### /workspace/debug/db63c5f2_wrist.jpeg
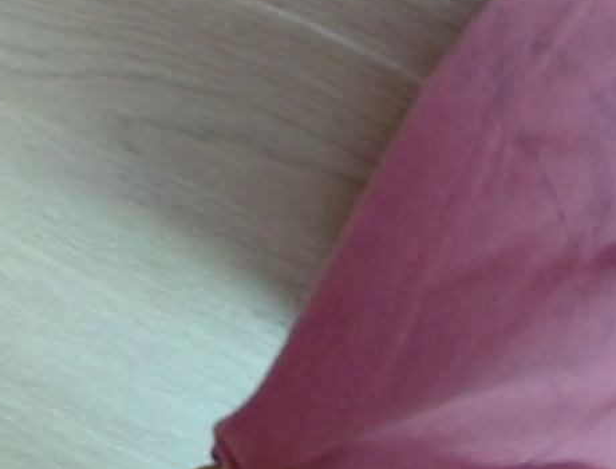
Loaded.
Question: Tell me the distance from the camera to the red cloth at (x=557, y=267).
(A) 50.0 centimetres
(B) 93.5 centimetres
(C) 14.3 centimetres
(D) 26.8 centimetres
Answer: (C)

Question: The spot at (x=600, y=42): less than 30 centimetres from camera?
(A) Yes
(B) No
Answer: (A)

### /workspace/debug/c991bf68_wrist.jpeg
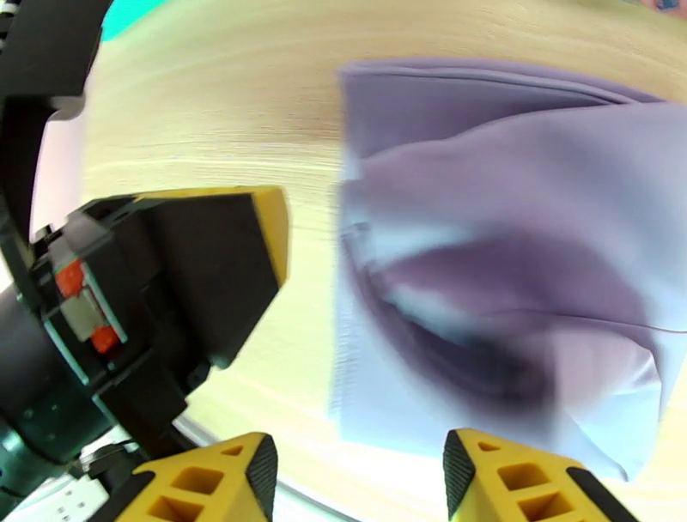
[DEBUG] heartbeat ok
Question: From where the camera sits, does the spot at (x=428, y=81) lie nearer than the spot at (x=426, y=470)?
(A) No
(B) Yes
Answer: (B)

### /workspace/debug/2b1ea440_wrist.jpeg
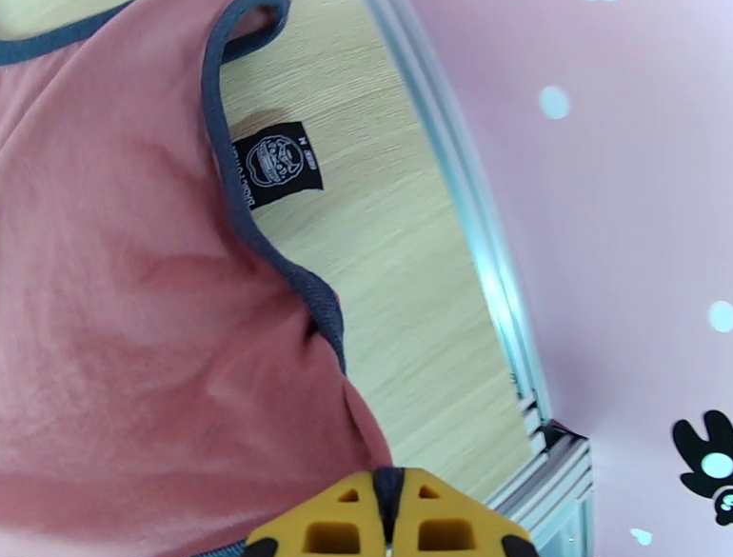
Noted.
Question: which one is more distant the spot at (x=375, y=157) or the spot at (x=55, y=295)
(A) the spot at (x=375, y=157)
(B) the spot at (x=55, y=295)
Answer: (A)

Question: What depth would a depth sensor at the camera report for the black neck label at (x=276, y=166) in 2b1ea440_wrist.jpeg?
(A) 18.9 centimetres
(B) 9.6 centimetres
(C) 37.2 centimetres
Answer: (A)

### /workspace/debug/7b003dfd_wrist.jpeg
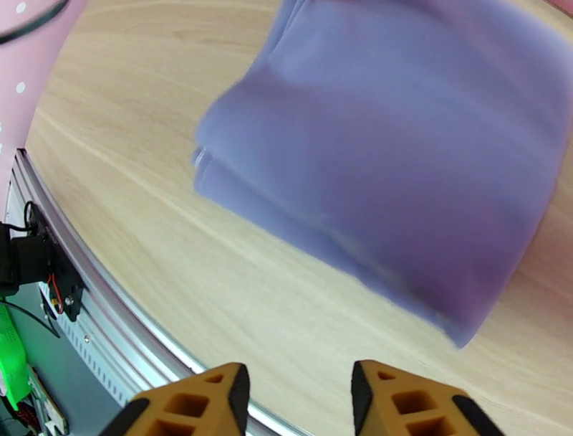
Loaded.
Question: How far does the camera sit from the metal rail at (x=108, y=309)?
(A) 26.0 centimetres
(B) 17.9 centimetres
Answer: (A)

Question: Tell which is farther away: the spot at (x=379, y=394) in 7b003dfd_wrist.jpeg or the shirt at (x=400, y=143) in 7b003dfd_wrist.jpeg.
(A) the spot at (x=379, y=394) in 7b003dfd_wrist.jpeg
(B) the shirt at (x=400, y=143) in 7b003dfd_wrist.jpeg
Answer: (B)

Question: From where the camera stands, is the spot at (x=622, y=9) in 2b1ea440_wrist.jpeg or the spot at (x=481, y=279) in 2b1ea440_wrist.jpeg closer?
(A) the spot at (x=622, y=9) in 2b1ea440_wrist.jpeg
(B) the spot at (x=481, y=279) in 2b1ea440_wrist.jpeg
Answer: (A)

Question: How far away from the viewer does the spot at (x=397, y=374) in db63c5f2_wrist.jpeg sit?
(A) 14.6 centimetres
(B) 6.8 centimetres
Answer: (A)

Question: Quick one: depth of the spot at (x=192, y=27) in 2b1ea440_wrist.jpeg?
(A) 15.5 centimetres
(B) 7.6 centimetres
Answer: (A)

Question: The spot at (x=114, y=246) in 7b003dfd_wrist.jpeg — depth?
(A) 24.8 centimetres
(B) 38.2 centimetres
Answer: (A)

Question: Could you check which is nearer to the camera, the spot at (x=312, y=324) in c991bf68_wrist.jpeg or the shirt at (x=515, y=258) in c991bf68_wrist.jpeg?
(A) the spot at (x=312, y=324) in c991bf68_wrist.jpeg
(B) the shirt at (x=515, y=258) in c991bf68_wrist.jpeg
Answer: (B)

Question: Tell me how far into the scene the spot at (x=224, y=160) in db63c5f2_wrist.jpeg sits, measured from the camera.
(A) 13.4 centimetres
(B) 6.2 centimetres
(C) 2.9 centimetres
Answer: (A)

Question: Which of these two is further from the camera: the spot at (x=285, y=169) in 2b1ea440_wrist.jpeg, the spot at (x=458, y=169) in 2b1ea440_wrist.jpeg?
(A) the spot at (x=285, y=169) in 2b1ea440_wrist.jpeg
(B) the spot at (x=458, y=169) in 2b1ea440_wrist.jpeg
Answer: (B)

